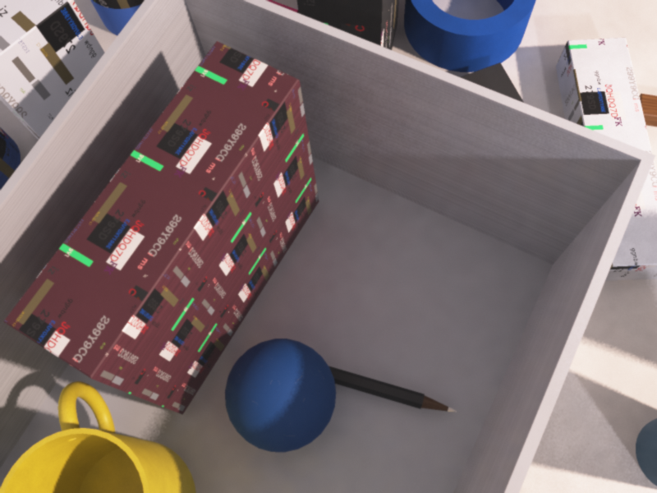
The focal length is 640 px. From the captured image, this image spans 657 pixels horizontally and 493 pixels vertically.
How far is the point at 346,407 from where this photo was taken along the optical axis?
1.500 ft

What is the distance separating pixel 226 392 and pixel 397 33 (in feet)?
1.148

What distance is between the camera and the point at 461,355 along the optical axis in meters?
0.466

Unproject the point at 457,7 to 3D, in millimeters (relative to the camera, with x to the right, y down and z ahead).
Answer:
(116, -216, 578)

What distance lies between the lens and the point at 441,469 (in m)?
0.439

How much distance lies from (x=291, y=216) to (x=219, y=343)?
105mm

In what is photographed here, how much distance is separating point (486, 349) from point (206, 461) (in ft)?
0.706

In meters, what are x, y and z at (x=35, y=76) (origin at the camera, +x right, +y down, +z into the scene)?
(-0.184, -0.107, 0.403)

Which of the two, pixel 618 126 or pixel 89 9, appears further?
pixel 89 9

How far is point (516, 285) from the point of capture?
48.2cm

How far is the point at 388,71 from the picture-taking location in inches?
14.59

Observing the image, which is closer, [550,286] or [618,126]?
[550,286]

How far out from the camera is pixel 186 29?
0.427m

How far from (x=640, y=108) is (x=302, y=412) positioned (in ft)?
1.130

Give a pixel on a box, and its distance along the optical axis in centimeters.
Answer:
(181,235), 33.0 centimeters

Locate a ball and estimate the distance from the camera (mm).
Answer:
[280, 395], 389 mm

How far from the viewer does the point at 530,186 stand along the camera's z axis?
15.90 inches

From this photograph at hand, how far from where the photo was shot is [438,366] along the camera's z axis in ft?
1.521

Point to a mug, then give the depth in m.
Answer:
(95, 457), 0.439 m

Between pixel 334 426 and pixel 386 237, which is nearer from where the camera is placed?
pixel 334 426
